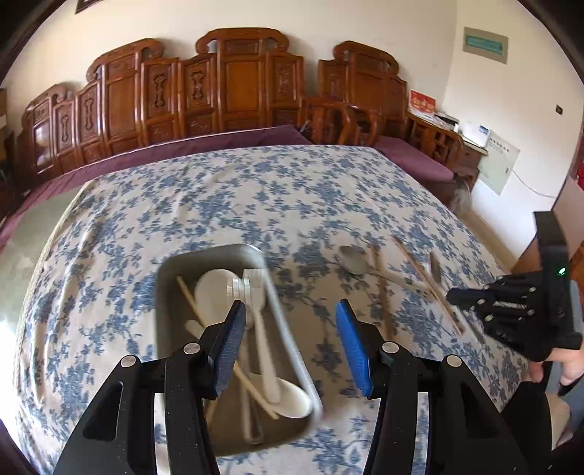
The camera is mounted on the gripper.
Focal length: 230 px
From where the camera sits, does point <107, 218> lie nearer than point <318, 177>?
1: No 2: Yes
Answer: 2
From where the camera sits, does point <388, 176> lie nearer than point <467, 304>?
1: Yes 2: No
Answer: 2
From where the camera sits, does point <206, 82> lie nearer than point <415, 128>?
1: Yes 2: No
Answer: 1
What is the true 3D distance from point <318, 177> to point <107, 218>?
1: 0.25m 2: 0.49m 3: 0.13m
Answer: 2
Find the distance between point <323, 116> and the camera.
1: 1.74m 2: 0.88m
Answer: 2
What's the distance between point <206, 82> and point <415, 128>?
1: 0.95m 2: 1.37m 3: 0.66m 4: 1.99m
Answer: 2
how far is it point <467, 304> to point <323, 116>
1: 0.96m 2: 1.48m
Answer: 1
